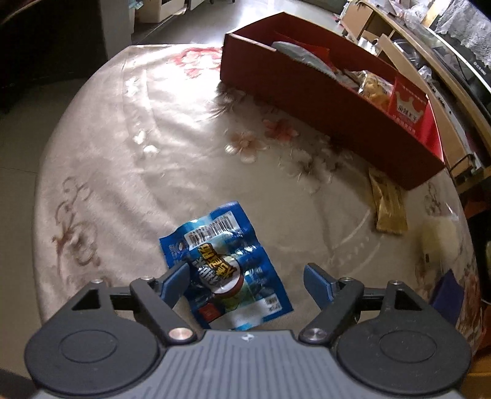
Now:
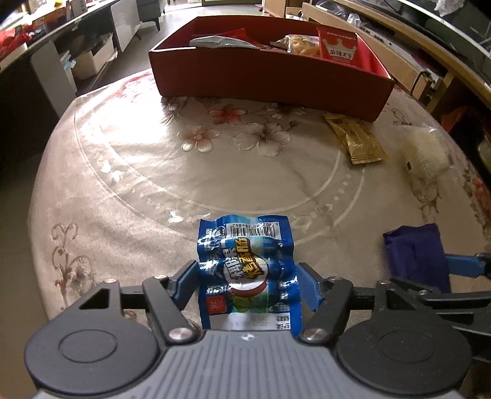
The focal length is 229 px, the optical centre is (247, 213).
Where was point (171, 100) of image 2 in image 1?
[229, 90]
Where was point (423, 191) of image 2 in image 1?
[424, 273]
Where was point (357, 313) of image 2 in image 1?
hidden
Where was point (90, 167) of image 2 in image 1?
[124, 129]
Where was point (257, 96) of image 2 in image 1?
[314, 123]
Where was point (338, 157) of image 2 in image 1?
[366, 216]
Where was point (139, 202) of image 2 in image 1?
[165, 190]
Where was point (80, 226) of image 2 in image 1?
[96, 190]
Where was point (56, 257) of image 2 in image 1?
[61, 211]
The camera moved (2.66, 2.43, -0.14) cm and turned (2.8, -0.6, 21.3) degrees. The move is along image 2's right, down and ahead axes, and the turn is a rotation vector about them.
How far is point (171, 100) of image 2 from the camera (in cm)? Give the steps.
Match in image 1: (229, 90)
Lens distortion: too large to triangulate
Depth ~ 24.7 cm
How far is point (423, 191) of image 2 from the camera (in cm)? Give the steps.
Match in image 1: (424, 273)
Lens distortion: too large to triangulate
Depth ~ 20.0 cm
